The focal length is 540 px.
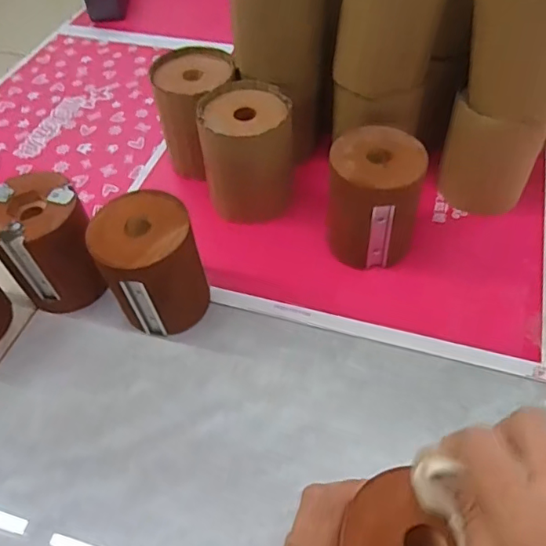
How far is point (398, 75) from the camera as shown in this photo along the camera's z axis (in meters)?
0.470

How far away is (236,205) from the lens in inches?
20.22

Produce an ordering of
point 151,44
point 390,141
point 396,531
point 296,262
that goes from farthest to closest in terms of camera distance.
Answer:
1. point 151,44
2. point 296,262
3. point 390,141
4. point 396,531

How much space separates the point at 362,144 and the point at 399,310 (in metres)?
0.148

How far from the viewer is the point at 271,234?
520mm

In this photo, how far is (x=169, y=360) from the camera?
44.9 cm

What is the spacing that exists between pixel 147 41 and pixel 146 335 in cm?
50.5

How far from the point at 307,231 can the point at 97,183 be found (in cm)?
24.8

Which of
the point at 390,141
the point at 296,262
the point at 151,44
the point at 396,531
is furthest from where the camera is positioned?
the point at 151,44

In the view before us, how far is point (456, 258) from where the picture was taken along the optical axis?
1.658ft

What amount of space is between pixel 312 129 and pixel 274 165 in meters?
0.077

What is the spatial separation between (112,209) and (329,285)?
0.202 metres

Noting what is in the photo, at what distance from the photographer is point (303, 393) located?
423 mm

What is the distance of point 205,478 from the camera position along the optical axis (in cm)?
38.4

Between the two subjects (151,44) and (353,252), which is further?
(151,44)

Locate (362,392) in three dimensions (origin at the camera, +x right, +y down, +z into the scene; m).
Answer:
(0.070, 0.094, 0.424)

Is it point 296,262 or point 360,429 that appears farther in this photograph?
point 296,262

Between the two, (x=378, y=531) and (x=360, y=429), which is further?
(x=360, y=429)

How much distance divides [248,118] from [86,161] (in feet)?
0.769

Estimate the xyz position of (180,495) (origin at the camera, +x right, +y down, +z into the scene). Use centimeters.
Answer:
(-6.5, 15.6, 37.7)

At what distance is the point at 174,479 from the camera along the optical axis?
0.384 meters

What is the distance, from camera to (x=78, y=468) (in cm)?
39.1

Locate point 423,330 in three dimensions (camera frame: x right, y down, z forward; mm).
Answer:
(130, 50, 465)
